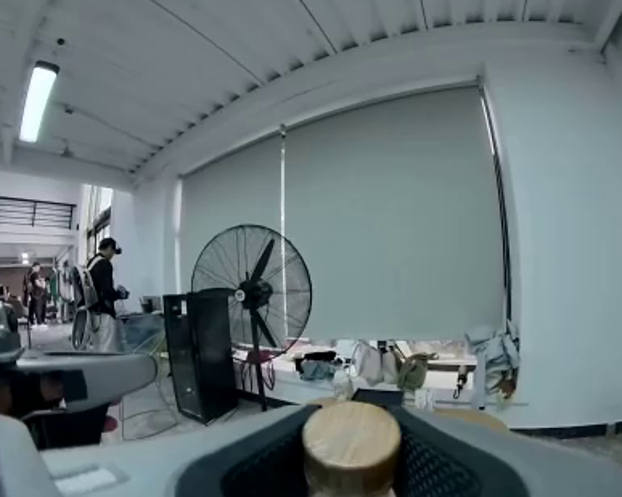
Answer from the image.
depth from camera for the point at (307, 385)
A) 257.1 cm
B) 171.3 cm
B)
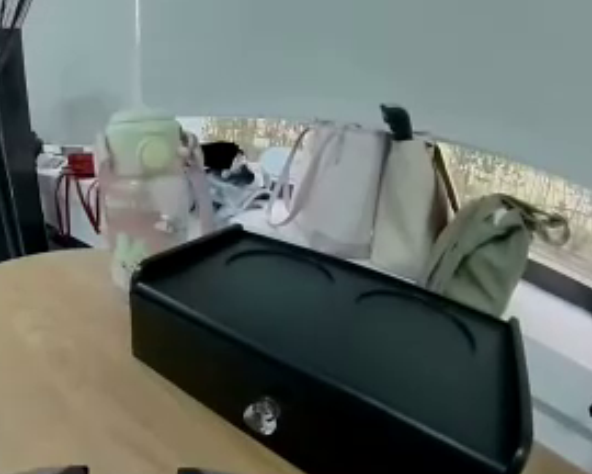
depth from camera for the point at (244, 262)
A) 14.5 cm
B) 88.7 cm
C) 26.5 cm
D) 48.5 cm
C)
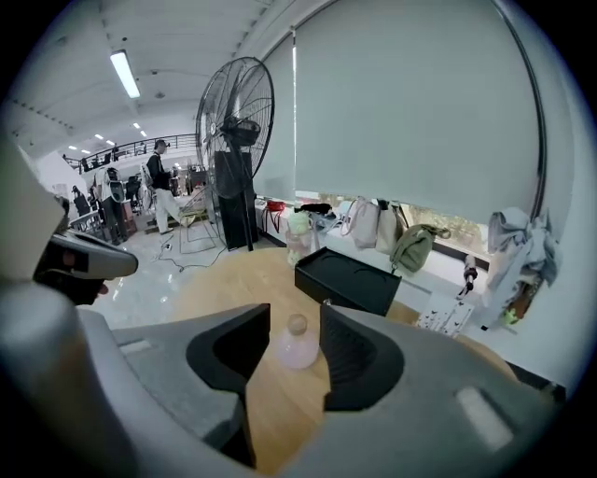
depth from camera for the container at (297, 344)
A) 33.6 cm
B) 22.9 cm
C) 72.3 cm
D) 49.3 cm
B)
